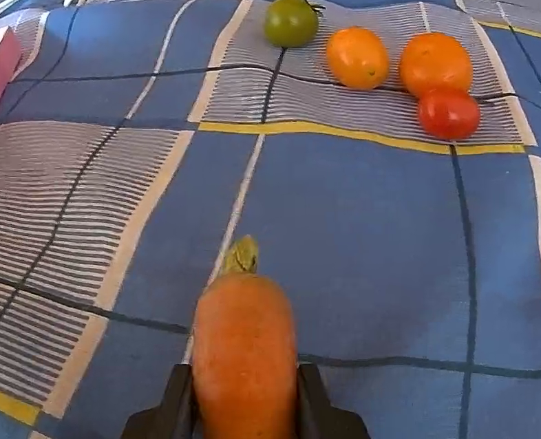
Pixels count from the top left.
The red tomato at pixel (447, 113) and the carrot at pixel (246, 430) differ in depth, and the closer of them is the carrot.
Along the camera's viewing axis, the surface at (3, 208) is 18.4 centimetres out.
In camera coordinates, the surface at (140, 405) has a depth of 12.1 centimetres.
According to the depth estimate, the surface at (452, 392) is 11.5 centimetres from the camera.
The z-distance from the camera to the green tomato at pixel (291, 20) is 23.6 centimetres.
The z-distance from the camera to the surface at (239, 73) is 23.5 centimetres.
